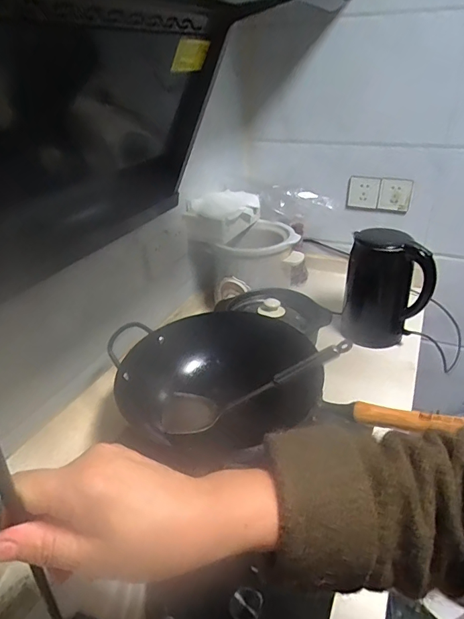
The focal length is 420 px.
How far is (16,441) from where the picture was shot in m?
0.71

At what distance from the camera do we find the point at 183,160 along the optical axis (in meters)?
0.83

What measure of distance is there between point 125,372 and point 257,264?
45.8 cm

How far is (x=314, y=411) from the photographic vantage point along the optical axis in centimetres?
63.1

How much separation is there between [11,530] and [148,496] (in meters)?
0.07

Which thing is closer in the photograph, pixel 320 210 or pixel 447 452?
pixel 447 452

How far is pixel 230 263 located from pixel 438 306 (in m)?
0.66

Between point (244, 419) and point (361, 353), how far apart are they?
0.43 metres

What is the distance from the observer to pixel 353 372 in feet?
3.20

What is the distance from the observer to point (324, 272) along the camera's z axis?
1393 millimetres

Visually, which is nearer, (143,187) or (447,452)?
(447,452)

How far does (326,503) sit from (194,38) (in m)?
0.63

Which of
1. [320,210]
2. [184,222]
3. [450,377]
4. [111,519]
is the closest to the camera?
[111,519]

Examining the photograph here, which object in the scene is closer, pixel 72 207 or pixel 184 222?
pixel 72 207

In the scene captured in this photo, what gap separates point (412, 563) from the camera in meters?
0.27

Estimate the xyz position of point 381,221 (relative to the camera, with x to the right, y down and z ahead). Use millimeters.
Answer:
(447, -261, 1255)

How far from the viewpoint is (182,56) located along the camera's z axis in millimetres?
622

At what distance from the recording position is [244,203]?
1.08 meters

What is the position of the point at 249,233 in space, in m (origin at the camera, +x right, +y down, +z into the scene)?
(0.048, -0.204, 1.129)

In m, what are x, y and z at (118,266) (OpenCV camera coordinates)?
(-0.239, -0.091, 0.884)

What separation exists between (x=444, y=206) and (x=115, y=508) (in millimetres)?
1194

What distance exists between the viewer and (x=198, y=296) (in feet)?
3.86

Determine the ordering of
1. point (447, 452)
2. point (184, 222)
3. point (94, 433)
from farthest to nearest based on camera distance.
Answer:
point (184, 222) → point (94, 433) → point (447, 452)
